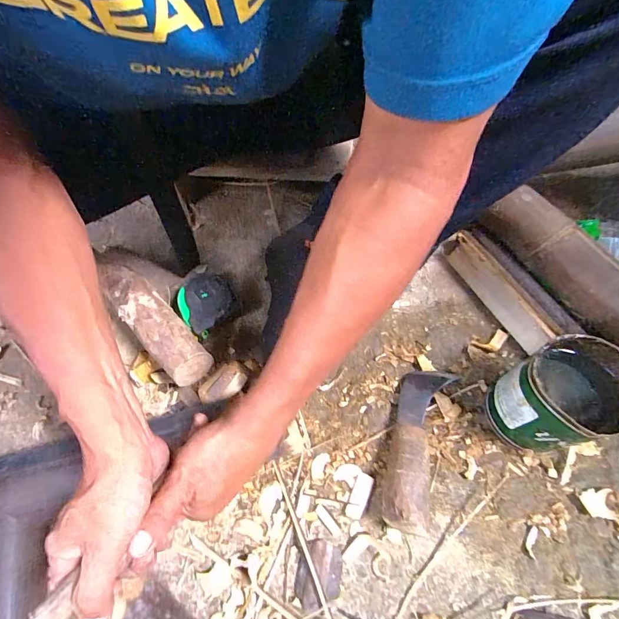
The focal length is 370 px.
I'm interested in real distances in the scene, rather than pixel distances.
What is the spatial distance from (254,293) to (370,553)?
1.187 ft

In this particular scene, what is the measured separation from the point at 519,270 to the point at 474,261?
63mm

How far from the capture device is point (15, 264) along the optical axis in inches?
10.11

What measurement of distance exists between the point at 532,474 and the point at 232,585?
0.359m

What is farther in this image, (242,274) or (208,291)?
(242,274)

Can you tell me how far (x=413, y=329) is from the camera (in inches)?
20.36

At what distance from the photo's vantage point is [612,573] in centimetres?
37.6

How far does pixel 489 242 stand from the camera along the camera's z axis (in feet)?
1.728

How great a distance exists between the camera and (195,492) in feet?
0.926

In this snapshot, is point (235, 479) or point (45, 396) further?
point (45, 396)

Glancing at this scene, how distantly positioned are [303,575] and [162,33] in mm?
456

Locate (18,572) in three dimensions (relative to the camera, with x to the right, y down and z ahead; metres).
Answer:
(-0.284, 0.257, 0.329)

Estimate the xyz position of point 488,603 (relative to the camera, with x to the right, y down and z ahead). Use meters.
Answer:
(0.181, 0.301, 0.363)

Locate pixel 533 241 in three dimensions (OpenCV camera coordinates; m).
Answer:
(0.297, -0.086, 0.514)

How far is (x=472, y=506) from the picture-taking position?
405mm

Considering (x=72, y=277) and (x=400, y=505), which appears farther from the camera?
(x=400, y=505)

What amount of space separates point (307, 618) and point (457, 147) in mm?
433

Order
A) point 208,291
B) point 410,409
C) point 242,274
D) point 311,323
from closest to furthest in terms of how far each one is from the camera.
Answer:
point 311,323, point 410,409, point 208,291, point 242,274

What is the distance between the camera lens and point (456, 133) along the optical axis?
0.743 feet

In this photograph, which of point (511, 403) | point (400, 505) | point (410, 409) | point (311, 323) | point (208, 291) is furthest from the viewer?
point (208, 291)

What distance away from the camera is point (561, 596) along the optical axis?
36.5cm

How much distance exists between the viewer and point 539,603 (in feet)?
1.196

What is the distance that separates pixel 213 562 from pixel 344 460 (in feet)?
0.596
